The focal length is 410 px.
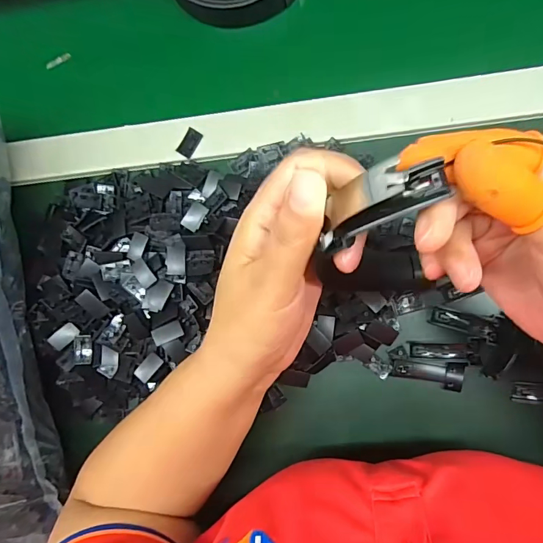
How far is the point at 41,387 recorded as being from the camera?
0.38 metres

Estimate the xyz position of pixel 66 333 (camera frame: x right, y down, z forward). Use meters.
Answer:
(-0.185, 0.059, 0.388)

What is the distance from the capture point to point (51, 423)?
0.38 metres

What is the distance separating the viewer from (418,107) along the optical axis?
36.1 cm

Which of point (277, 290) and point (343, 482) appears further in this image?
point (343, 482)

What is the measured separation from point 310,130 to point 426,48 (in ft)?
1.19

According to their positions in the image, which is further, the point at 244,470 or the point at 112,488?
the point at 244,470

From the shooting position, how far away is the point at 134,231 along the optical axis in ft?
1.26

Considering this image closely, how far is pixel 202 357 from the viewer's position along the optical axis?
0.749 ft

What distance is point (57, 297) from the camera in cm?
39.4

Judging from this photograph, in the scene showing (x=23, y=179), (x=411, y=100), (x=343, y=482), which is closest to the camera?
(x=343, y=482)

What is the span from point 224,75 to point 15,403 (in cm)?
49.9

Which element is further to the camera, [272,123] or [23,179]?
[23,179]

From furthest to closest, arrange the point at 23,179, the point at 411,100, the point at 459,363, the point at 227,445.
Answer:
the point at 23,179 → the point at 411,100 → the point at 459,363 → the point at 227,445

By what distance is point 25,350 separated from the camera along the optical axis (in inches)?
14.37

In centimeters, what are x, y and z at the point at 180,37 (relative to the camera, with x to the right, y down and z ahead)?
(-11.3, -29.9, 57.9)

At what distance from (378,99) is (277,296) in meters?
0.26

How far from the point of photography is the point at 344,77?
2.147 ft

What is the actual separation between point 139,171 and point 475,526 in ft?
1.29

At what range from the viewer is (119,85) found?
562 millimetres

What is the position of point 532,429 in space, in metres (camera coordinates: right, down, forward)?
(0.231, 0.139, 0.329)

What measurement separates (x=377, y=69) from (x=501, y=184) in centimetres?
55.9

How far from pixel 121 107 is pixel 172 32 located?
117mm
